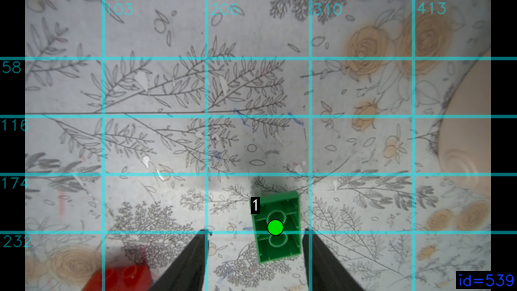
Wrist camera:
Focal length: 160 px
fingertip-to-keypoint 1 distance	2 centimeters
